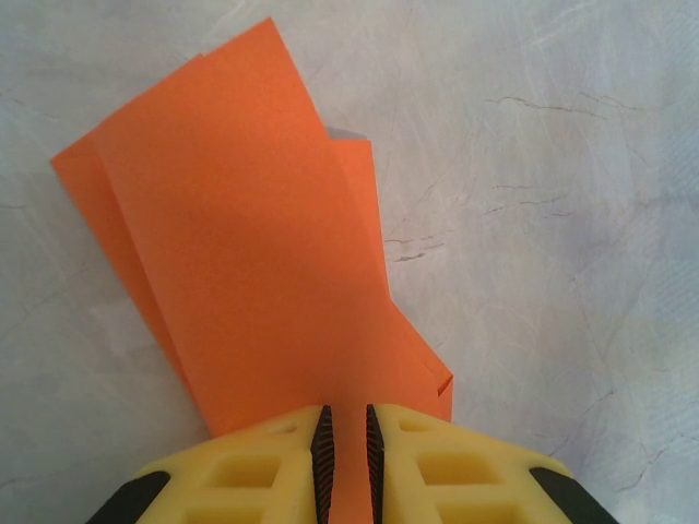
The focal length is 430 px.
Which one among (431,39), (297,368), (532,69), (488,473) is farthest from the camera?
(532,69)

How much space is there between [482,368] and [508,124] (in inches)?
2.91

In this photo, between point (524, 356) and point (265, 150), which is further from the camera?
point (524, 356)

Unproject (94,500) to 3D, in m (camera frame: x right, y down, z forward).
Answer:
(-0.041, 0.039, 0.070)

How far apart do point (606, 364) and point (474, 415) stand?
8.3cm

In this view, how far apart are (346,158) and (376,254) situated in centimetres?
2.3

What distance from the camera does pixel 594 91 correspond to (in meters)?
0.160

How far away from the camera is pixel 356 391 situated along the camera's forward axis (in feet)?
0.312

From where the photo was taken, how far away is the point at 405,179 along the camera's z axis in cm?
10.7

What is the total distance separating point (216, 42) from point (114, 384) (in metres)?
0.064

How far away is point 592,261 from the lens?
162mm

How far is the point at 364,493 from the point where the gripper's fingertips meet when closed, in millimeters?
19

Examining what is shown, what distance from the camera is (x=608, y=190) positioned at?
0.551 ft

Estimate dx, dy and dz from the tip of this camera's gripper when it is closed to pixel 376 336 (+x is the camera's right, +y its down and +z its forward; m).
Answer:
(0.007, -0.019, 0.004)

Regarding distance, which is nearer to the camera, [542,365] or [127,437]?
[127,437]

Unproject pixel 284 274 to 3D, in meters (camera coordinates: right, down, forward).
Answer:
(-0.011, 0.002, 0.083)

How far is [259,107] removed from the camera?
0.078 meters

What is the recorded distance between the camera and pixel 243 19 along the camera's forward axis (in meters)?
0.082

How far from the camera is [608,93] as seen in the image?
16.6 centimetres

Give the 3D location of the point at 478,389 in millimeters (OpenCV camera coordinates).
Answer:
(40, 37, 126)

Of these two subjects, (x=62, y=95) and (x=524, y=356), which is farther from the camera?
(x=524, y=356)

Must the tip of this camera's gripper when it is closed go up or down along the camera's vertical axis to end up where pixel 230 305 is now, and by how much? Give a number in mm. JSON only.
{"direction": "up", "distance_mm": 28}

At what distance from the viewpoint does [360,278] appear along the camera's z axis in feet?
0.305

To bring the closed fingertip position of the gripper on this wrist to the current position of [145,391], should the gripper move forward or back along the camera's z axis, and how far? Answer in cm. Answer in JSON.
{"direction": "back", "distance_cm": 1.9}

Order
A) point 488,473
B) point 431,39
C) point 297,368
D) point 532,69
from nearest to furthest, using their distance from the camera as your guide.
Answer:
1. point 488,473
2. point 297,368
3. point 431,39
4. point 532,69

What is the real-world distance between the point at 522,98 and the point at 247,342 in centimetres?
11.3

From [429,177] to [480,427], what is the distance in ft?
0.246
